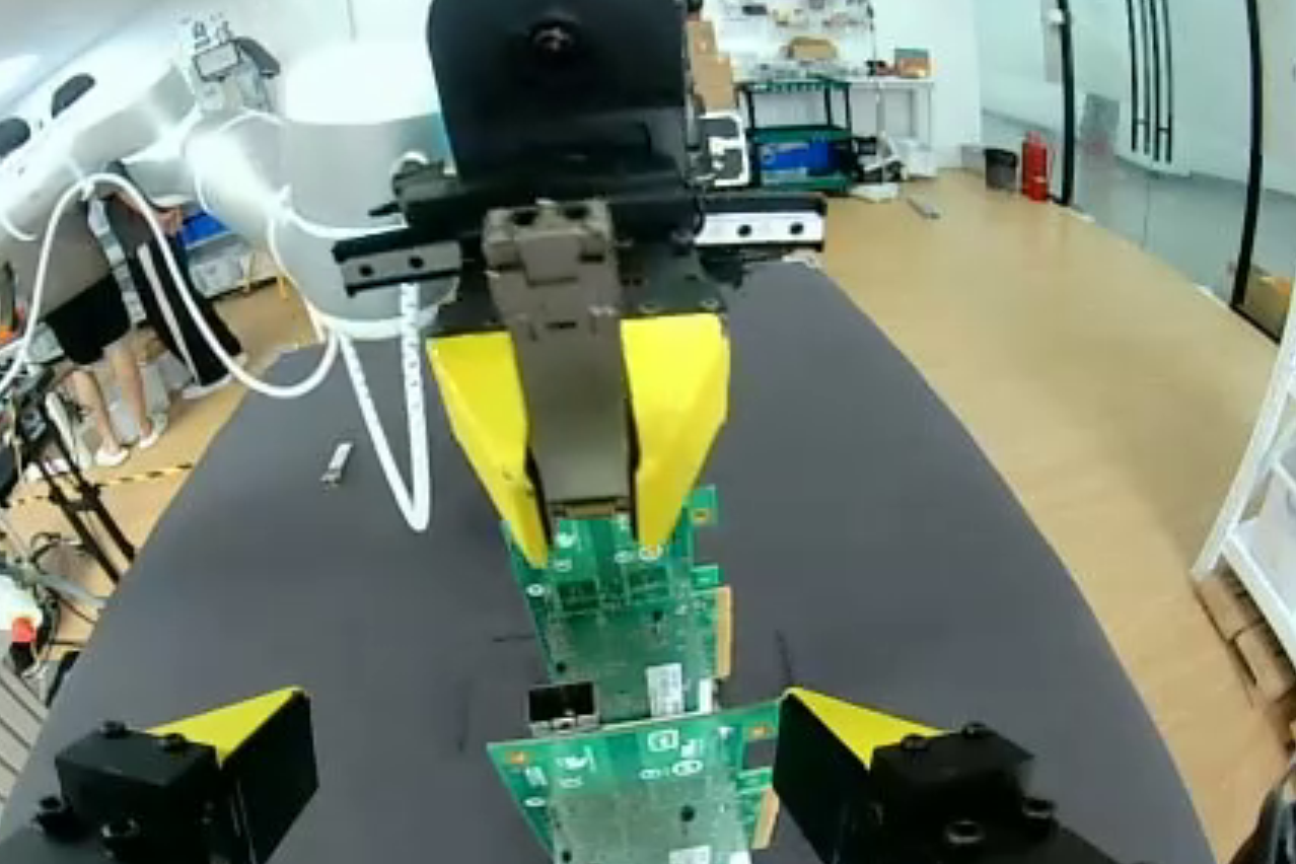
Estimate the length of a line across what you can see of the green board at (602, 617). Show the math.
Real span ≈ 6.4 cm
Endpoints: (536, 631), (715, 595)
Span in pixels = √((715 − 536)² + (631 − 595)²) = 183 px
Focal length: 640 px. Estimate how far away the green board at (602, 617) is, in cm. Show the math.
Distance = focal length × real span / span in pixels = 640 × 6.4 / 183 = 22.4 cm
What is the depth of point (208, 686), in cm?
34.6
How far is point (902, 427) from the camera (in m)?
0.42
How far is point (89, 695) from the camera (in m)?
0.35
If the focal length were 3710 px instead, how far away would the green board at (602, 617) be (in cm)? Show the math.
Distance = focal length × real span / span in pixels = 3710 × 6.4 / 183 = 129.7 cm
